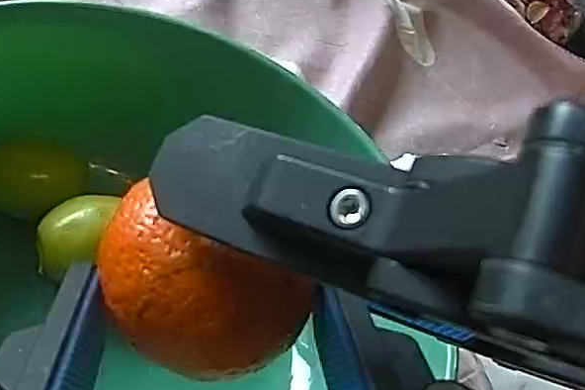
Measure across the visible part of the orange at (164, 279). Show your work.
True span ≈ 3.8 cm
Edge pixels: (101, 241), (280, 350)
Apparent span = √((280 - 101)² + (350 - 241)²) = 210 px
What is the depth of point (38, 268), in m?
0.218
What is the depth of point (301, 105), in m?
0.224
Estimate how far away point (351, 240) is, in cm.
7.1
